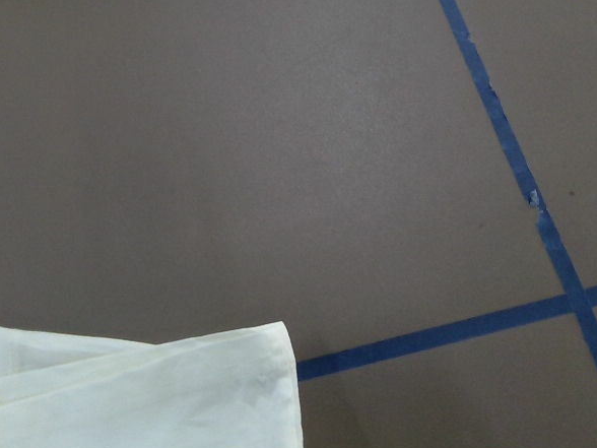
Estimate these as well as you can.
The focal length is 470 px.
Comparing point (544, 431) and point (405, 149), the smaller distance from the camera belongs to point (544, 431).
Point (122, 110) sits 12.1 inches from the camera.
Point (204, 324) lies at a distance from point (405, 149) of about 6.1 inches.
Of point (204, 324) and point (218, 48), the camera is farther from point (218, 48).
Point (218, 48) and point (287, 198) are 4.8 inches apart.
As the crow flies, point (122, 110) to point (544, 431) is 12.0 inches.
